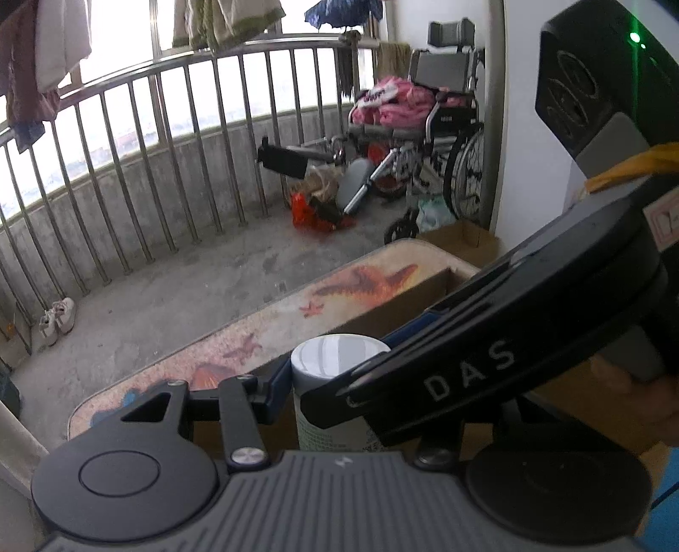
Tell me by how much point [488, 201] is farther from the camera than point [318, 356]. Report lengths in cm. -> around 117.7 centimeters
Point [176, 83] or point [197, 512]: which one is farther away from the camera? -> point [176, 83]
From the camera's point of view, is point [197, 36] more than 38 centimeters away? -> yes
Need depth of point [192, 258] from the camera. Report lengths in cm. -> around 156.2 centimeters
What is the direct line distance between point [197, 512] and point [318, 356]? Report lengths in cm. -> around 8.2 centimeters
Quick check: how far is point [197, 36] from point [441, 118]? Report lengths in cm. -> around 109.6 centimeters
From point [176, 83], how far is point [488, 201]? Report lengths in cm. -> around 164.8 centimeters
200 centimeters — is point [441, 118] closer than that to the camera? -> yes
